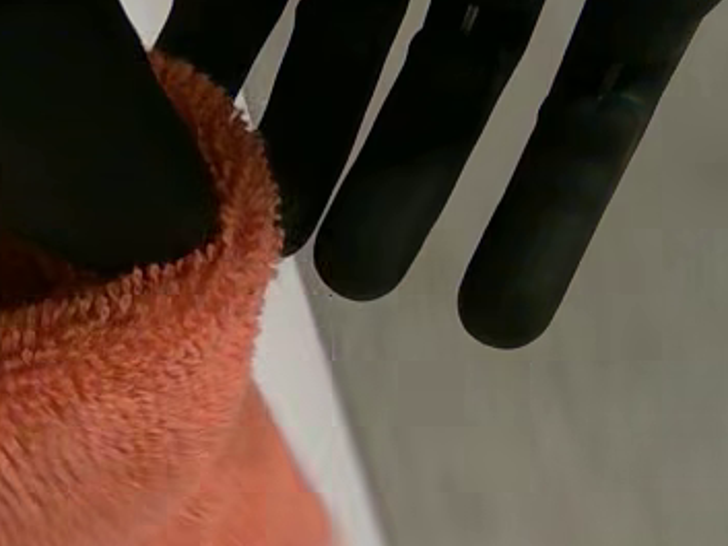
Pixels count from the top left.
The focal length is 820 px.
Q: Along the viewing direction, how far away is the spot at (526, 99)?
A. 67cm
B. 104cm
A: A
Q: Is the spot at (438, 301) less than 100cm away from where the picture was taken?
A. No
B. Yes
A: B
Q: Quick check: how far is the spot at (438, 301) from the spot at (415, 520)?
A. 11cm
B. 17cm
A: B
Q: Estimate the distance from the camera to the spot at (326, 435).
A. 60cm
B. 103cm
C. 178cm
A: A
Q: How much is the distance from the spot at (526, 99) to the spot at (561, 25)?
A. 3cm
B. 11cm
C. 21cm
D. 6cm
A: D
